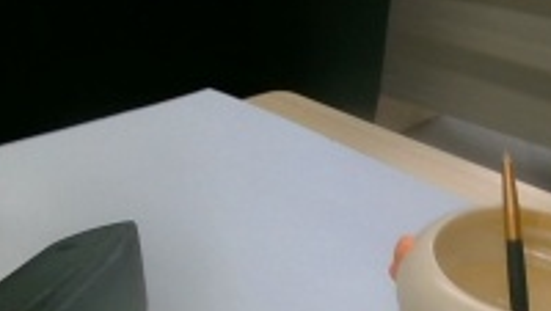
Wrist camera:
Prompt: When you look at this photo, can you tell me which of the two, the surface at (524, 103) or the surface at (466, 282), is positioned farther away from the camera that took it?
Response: The surface at (524, 103).

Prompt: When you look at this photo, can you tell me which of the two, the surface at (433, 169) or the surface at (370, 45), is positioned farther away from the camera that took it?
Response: The surface at (370, 45).

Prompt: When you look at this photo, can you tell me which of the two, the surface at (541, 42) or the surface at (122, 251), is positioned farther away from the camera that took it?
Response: The surface at (541, 42).

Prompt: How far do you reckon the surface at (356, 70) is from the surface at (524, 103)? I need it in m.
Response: 0.47 m.

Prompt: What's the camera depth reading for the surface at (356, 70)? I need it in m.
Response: 1.45 m.

